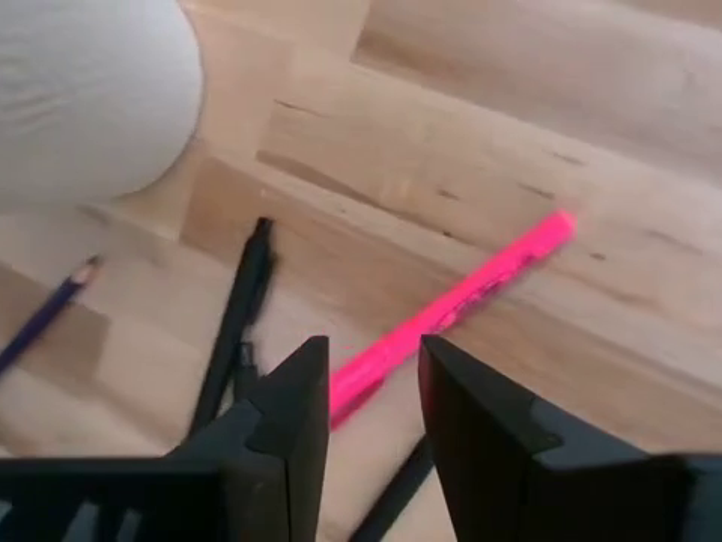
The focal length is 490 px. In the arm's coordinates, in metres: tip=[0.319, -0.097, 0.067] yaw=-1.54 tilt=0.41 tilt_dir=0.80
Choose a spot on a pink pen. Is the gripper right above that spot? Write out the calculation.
Pink pen: pixel (452, 310)
Going straight down, the gripper lands at: (421, 309)
Gap right in the picture: about 0.011 m
Gap up in the picture: about 0.000 m
Picture right, in the arm's axes = (cos(yaw), sin(yaw)) = (cos(-1.54), sin(-1.54)) = (0.031, -1.000)
Picture up, in the arm's axes = (-sin(yaw), cos(yaw)) = (1.000, 0.031)
Move = gap right * picture right + gap up * picture up = 0.011 * (0.031, -1.000) + 0.000 * (1.000, 0.031) = (0.000, -0.011) m
New position = tip + move = (0.319, -0.097) + (0.000, -0.011) = (0.319, -0.108) m
Length of the move = sqrt(0.000^2 + (-0.011)^2) = 0.011 m
Lined up (within 0.02 m)? 0.011 < 0.02, so yes
